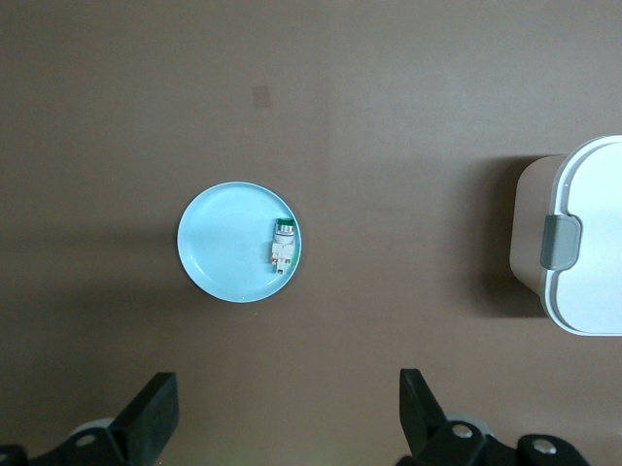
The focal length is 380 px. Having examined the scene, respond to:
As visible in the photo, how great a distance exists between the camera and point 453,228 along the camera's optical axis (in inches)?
22.84

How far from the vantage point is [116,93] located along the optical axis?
537 millimetres

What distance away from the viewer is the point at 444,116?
549 mm

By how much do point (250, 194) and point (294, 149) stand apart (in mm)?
95

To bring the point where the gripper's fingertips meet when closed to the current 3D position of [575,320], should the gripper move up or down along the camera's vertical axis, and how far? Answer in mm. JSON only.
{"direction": "down", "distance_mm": 38}

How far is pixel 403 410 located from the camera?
0.144m

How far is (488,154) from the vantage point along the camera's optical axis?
560 millimetres

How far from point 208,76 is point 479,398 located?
2.203ft

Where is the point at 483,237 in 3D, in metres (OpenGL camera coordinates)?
(0.263, 0.000, -0.583)

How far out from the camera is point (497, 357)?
62.1 cm

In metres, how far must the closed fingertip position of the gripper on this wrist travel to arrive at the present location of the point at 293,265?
0.405

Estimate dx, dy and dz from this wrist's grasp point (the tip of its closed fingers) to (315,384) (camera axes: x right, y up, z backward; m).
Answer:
(0.012, -0.185, -0.463)

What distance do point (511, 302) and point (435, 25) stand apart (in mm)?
436

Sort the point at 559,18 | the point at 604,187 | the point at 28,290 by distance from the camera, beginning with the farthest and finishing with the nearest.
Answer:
the point at 28,290 → the point at 559,18 → the point at 604,187

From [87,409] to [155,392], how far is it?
25.27 inches

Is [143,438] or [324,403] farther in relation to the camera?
[324,403]

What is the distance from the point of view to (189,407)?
63.2cm

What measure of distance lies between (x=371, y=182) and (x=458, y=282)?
213 millimetres

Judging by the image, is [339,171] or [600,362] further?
[600,362]

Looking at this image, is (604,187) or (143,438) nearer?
(143,438)

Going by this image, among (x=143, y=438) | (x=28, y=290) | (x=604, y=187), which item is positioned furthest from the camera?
(x=28, y=290)

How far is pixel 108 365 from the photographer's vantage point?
61.6cm

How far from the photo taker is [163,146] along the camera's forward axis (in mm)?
551

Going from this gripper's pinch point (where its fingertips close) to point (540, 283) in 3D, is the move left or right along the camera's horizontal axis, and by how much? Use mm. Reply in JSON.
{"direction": "right", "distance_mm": 286}

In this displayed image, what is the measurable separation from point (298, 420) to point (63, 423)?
15.75 inches

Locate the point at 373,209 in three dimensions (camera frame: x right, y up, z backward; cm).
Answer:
(9.0, 4.2, -57.3)

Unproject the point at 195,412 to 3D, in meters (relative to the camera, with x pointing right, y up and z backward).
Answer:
(-0.201, -0.297, -0.634)
